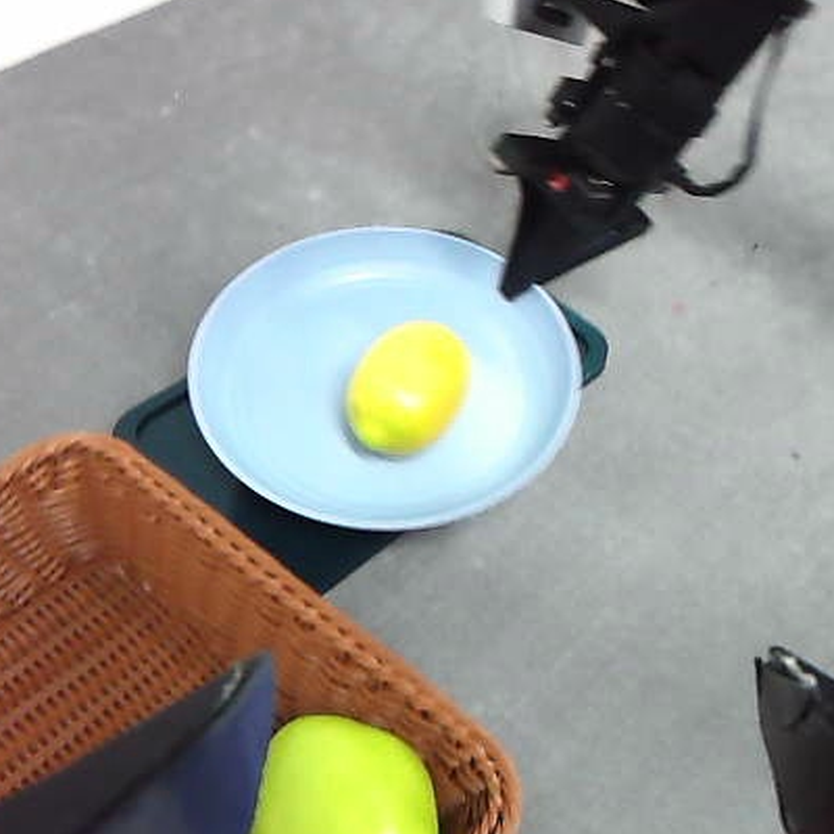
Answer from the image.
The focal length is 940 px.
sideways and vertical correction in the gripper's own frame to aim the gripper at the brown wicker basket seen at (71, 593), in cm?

Left: 22.1 cm, down: 14.0 cm.

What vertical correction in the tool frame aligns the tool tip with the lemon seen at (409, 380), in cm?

Down: 5.2 cm.

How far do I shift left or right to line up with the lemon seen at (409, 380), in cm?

Left: 6.0 cm.

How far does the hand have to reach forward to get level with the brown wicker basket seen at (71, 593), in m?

0.308 m.

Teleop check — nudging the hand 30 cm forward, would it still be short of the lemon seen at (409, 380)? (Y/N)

Y.

